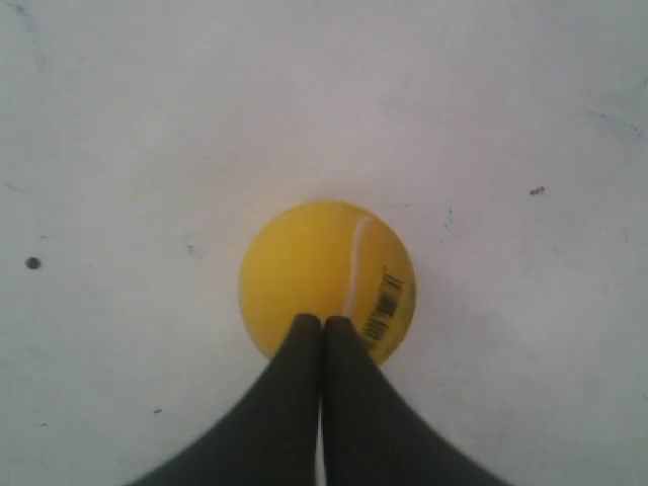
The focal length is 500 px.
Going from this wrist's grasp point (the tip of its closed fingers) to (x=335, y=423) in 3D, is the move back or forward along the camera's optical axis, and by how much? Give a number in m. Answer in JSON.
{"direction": "back", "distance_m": 0.043}

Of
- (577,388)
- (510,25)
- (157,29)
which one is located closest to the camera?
(157,29)

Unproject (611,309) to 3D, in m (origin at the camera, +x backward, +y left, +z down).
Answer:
(-0.232, -0.133, 0.041)

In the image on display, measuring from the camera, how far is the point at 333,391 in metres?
0.09

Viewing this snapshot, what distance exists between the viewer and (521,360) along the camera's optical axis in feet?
0.74

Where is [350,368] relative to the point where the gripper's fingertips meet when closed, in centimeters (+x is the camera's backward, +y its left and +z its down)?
(2.9, -0.6, -0.5)

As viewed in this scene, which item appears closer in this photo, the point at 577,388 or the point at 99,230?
the point at 99,230

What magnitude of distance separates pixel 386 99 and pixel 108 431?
0.16 metres

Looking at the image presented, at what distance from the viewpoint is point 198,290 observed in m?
0.18

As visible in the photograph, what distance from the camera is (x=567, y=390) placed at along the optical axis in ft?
0.78

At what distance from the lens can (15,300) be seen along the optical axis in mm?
167

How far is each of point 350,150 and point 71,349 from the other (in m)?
0.12

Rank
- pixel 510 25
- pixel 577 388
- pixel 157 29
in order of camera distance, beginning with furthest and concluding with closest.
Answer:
pixel 577 388 → pixel 510 25 → pixel 157 29

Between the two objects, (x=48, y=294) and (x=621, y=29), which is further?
(x=621, y=29)

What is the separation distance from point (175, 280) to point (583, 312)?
0.18 m

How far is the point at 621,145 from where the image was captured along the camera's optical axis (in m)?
0.21

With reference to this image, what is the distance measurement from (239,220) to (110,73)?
0.207 feet

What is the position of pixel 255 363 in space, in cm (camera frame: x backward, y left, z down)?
(-19.4, 2.6, 5.5)

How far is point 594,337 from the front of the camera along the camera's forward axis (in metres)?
0.23

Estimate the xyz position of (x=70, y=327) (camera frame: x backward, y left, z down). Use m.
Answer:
(-0.174, 0.087, 0.037)

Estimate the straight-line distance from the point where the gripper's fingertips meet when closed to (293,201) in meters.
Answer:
0.08

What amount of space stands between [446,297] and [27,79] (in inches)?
6.70

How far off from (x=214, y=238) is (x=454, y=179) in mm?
96

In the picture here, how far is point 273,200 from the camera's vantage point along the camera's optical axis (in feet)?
0.60

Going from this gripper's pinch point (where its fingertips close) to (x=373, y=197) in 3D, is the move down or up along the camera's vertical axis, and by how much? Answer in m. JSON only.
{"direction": "up", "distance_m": 0.041}

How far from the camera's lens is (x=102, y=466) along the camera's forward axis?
7.42 inches

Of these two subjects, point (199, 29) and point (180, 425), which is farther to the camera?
point (180, 425)
